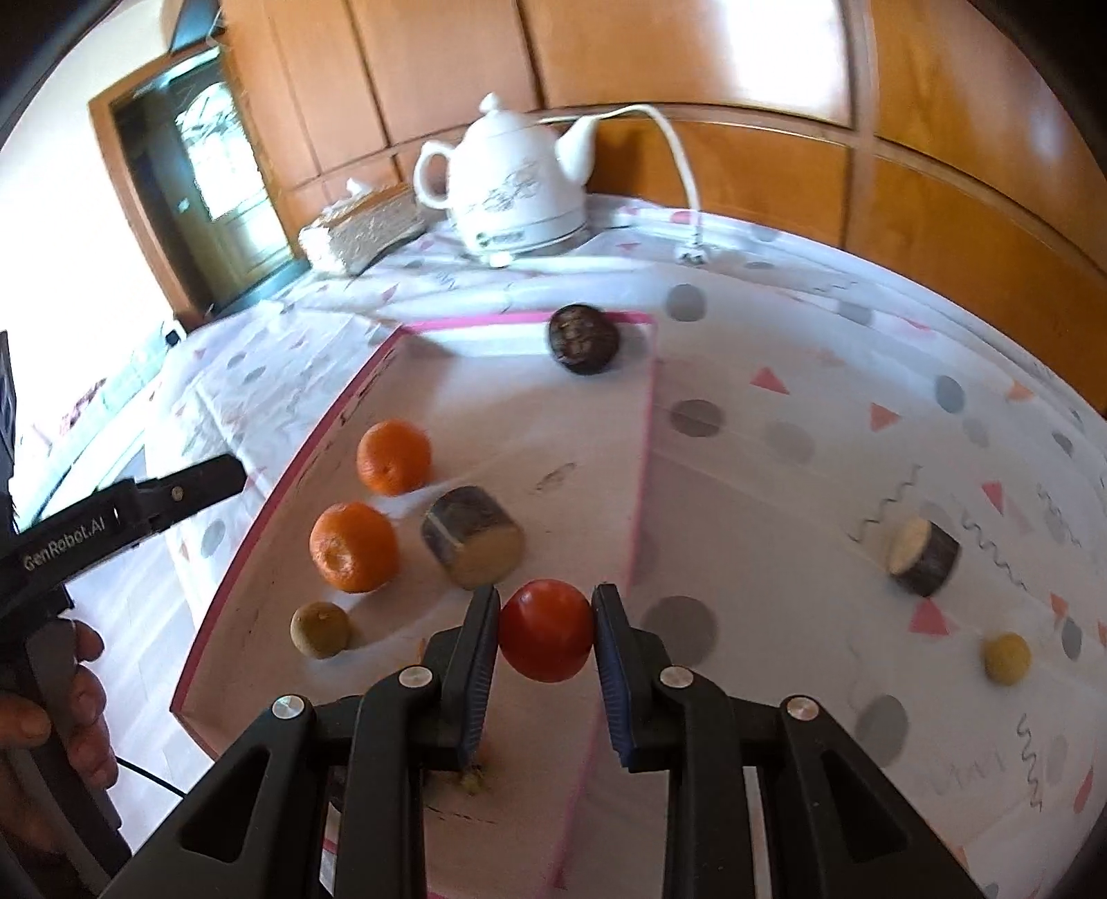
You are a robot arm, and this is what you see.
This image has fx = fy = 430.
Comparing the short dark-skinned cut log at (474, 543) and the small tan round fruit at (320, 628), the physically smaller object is the small tan round fruit.
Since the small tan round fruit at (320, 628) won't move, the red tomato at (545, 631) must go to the left in the image to meet it.
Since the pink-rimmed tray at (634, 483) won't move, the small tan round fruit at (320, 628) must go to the right in the image to meet it.
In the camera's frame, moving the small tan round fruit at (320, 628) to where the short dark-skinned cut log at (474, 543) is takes 68 millimeters right, 39 millimeters up and 2 millimeters forward.
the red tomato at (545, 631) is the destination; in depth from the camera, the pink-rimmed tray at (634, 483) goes closer
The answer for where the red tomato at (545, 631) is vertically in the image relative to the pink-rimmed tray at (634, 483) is down.
